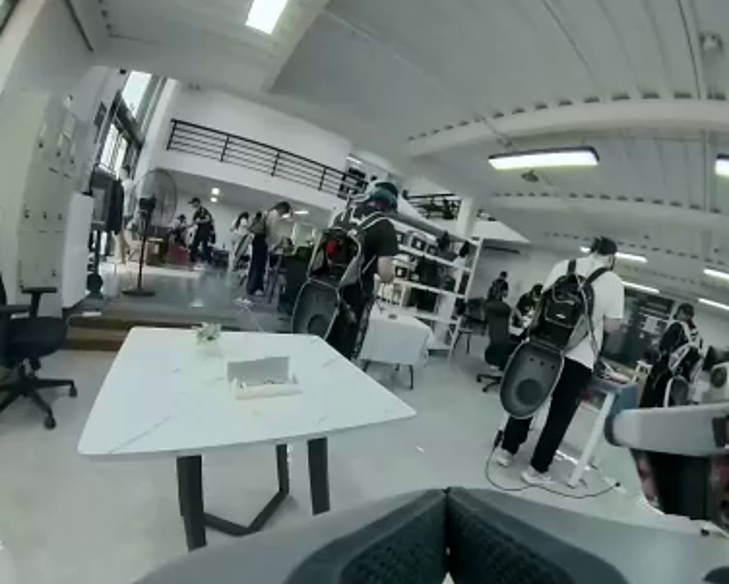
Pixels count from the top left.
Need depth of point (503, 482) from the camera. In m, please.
Along the camera's viewing axis, point (503, 482) is 1.420 m out.
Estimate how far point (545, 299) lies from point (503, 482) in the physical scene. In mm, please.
The real-world distance between point (503, 482) and point (545, 299) is approximately 1200 mm.
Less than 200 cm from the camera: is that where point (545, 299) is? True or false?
True.
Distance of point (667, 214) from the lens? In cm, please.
Relative to the camera, point (667, 214) sits at a depth of 248.9 cm.
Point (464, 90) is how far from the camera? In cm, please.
From the lens, point (464, 90) is about 247.9 cm away.
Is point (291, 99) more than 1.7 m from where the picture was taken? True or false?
True.
